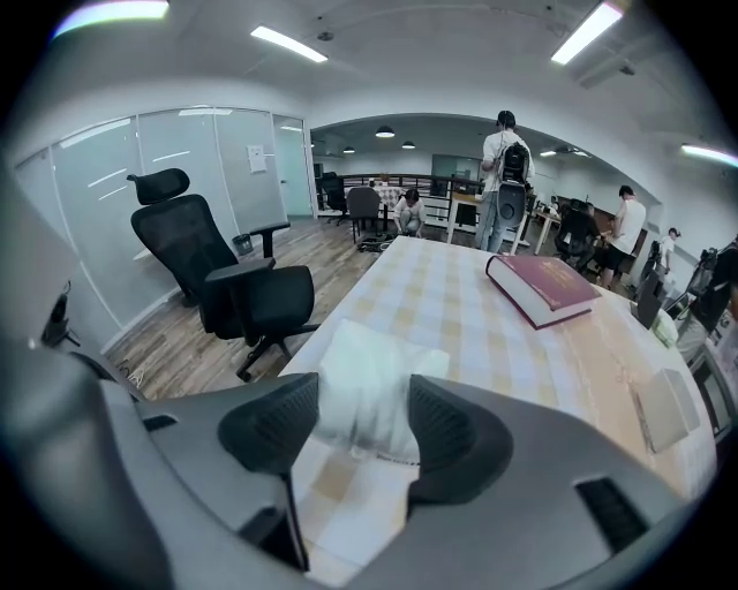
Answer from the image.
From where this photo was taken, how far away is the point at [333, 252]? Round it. Roughly 91in
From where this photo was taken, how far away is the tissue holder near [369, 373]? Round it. Roughly 4in
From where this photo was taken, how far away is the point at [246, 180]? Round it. Roughly 87in
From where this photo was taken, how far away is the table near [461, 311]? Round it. Roughly 10in
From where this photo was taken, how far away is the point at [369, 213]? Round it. Roughly 89in
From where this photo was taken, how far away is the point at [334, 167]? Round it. Roughly 177in
